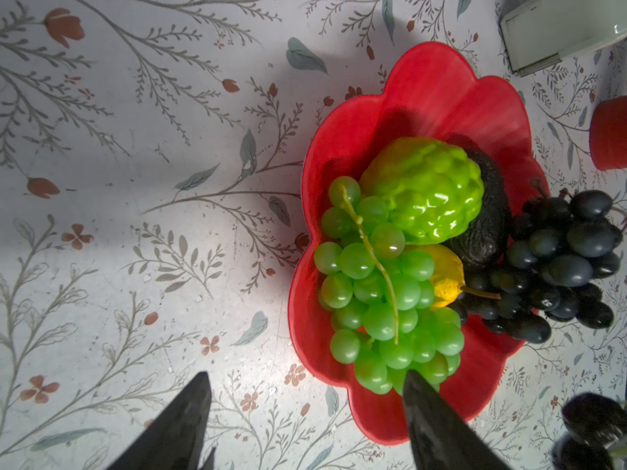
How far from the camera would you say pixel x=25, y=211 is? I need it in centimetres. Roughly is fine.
roughly 12 centimeters
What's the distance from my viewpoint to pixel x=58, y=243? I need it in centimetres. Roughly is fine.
roughly 13 centimeters
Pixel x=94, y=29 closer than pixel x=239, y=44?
yes
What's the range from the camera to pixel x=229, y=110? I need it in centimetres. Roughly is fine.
roughly 16 centimeters
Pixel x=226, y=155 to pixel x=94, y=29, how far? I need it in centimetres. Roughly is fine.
roughly 8 centimeters
